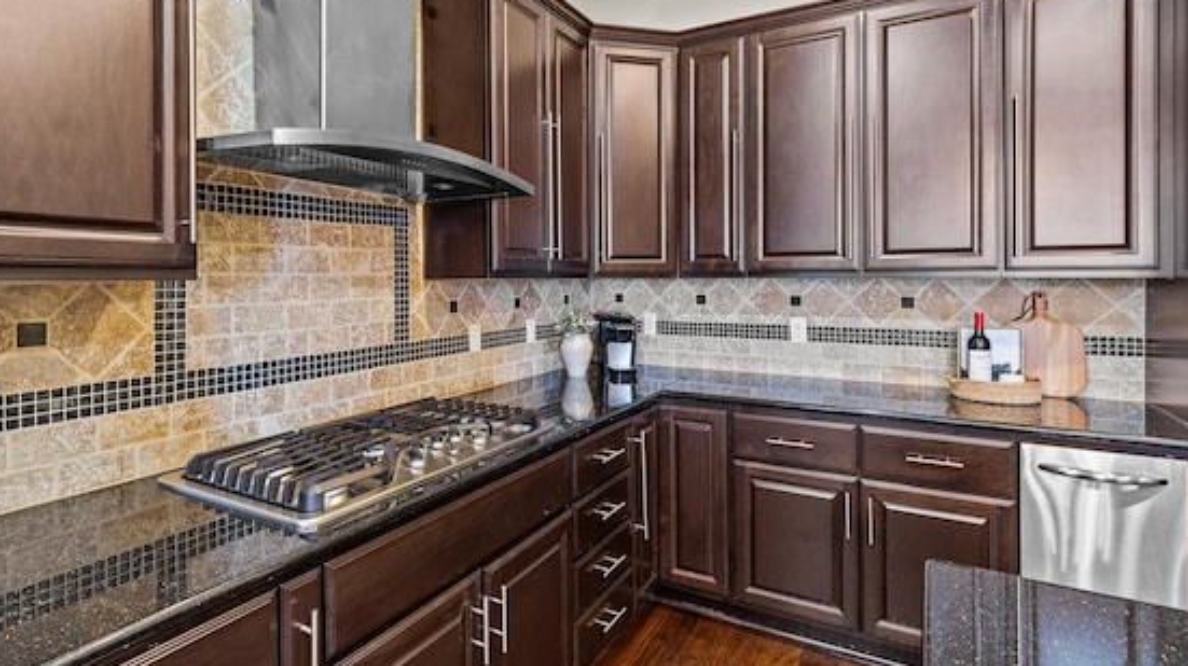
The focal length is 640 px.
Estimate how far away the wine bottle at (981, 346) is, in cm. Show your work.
Edges: (979, 310), (979, 382)
Physical size ≈ 27.9 cm
Size in the image = 382 − 310 = 72 px
Distance from the camera = focal length × physical size ÷ size in the image = 640 × 27.9 ÷ 72 = 248.0 cm
